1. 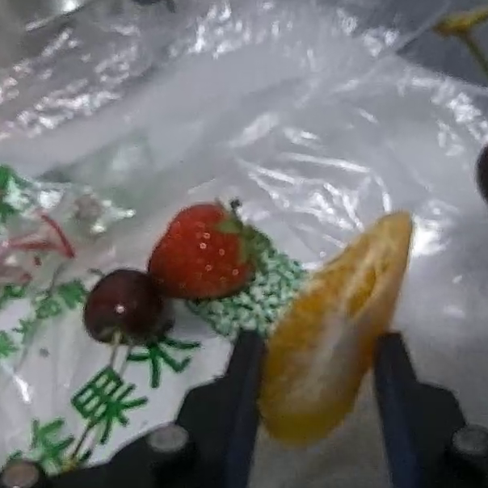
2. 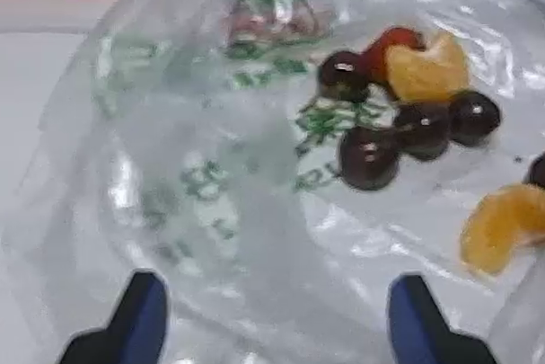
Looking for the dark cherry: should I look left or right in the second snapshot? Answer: right
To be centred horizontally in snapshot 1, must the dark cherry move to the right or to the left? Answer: right
